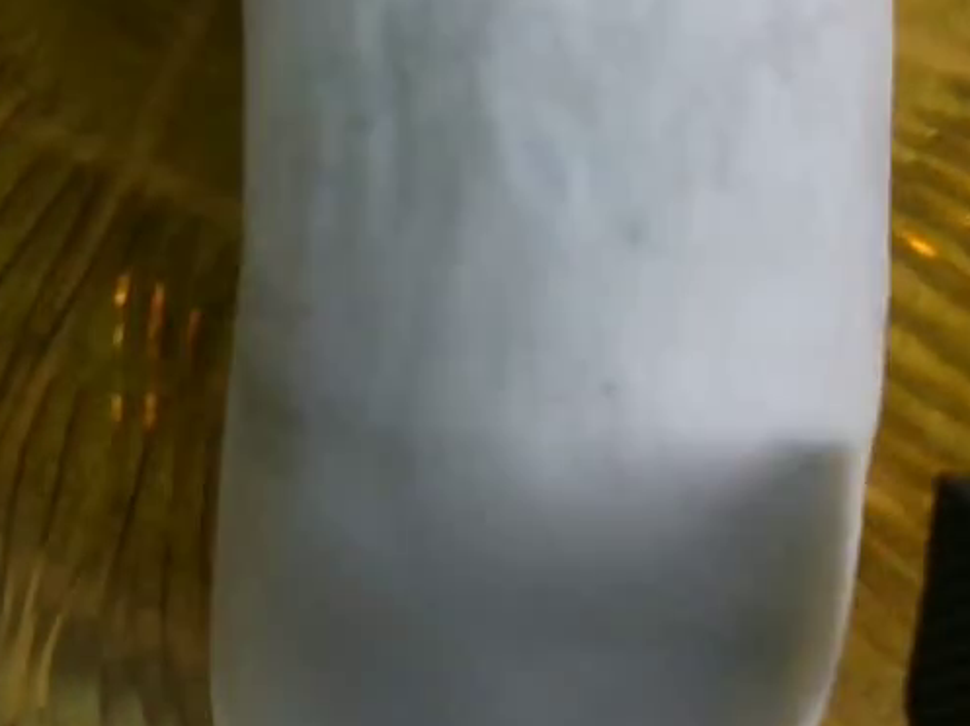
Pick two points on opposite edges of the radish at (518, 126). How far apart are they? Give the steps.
Physical size ≈ 4.8 cm
Endpoints: (247, 118), (891, 137)
Apparent size = √((891 − 247)² + (137 − 118)²) = 644 px
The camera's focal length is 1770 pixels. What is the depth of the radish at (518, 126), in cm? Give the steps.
Depth = focal length × physical size ÷ apparent size = 1770 × 4.8 ÷ 644 = 13.2 cm
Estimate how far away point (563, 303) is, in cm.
12.3
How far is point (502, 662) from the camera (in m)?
0.125
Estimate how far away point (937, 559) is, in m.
0.113
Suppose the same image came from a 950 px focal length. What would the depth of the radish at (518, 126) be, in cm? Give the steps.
Depth = focal length × physical size ÷ apparent size = 950 × 4.8 ÷ 644 = 7.1 cm
